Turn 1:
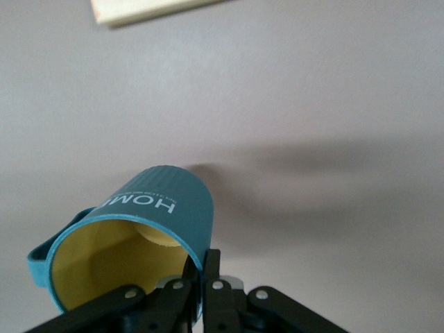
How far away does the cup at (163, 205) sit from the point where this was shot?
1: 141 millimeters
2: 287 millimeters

1

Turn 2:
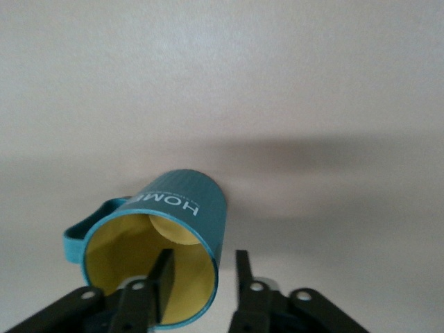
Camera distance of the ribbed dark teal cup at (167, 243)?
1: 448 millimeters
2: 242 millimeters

2

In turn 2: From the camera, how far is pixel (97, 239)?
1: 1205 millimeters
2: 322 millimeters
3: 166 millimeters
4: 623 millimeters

3

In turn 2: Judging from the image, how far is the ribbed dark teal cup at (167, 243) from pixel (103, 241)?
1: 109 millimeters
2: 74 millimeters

2

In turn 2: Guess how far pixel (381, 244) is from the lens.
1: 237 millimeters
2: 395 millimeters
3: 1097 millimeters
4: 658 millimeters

1

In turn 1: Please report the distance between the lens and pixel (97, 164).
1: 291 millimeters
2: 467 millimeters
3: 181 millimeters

1

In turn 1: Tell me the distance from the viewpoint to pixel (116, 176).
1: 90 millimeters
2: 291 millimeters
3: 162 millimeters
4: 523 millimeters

2

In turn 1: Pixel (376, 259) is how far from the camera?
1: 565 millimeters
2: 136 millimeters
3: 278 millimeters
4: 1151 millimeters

3

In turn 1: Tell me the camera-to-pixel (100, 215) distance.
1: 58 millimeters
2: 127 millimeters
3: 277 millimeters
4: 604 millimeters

2

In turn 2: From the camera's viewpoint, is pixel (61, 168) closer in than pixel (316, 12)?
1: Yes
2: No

2

